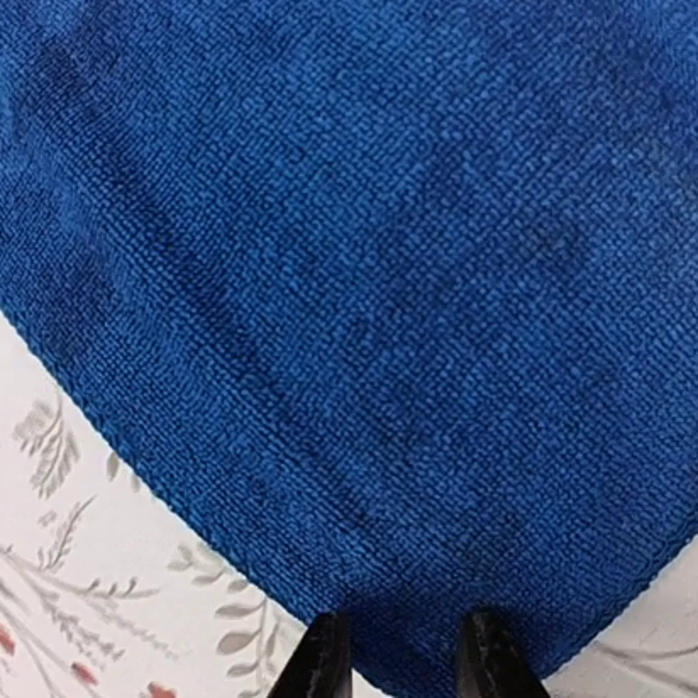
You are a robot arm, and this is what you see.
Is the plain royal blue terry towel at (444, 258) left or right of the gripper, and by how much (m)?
Right by 0.006 meters.
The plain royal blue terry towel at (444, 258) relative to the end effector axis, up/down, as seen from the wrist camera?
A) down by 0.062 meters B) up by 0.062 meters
B) up by 0.062 meters
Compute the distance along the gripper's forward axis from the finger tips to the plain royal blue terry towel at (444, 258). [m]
0.020 meters.
